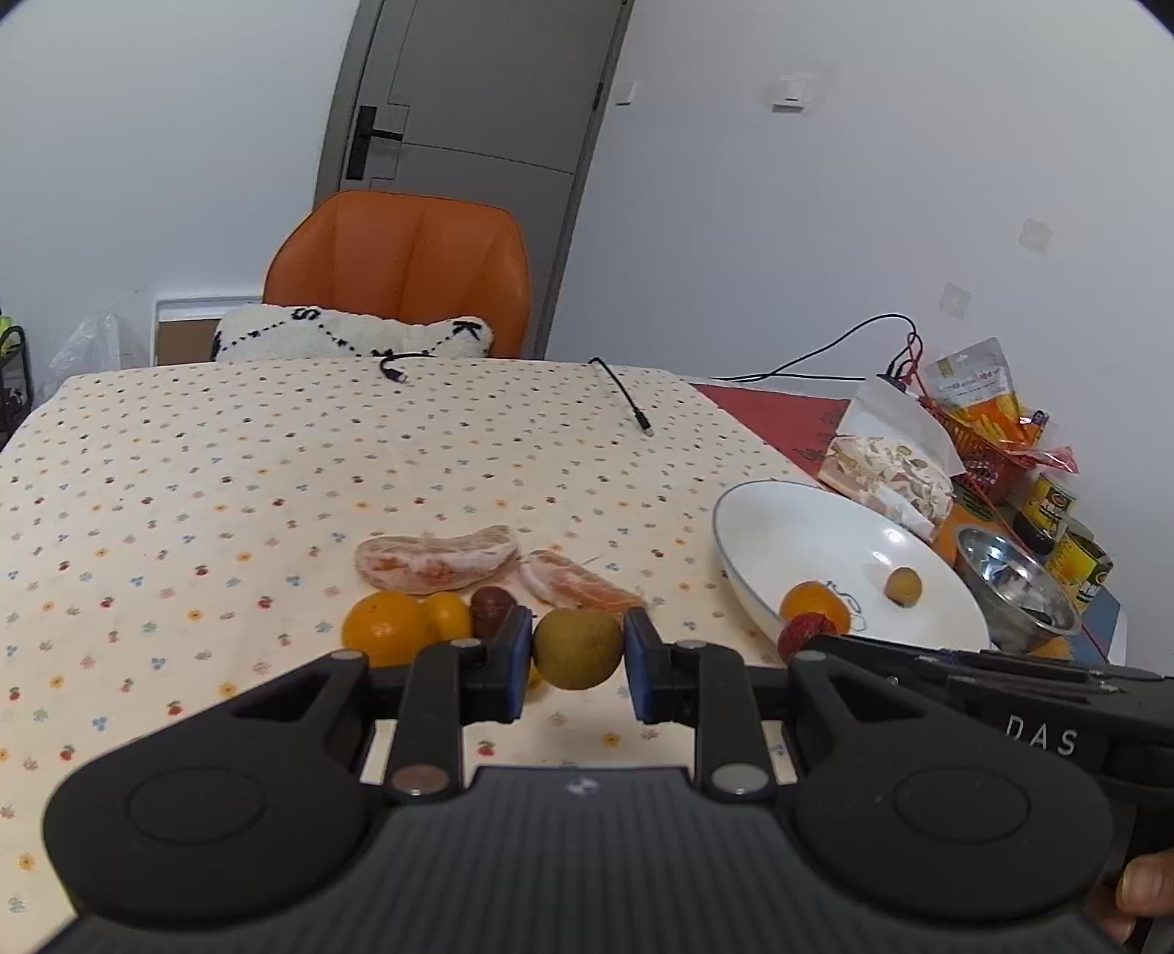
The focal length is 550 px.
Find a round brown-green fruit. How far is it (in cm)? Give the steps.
Position in the image: (577, 643)
Endpoints: (577, 609), (577, 690)
Apparent span = 690 - 609 = 81 px
Actual span ≈ 2.2 cm
Distance = focal length * actual span / apparent span = 550 * 2.2 / 81 = 14.9 cm
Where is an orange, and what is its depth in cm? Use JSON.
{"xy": [808, 597], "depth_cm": 26.4}
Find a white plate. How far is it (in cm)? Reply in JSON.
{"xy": [780, 534], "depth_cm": 36.7}
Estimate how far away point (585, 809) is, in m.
0.06
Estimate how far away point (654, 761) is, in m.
0.21
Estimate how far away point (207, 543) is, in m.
0.24
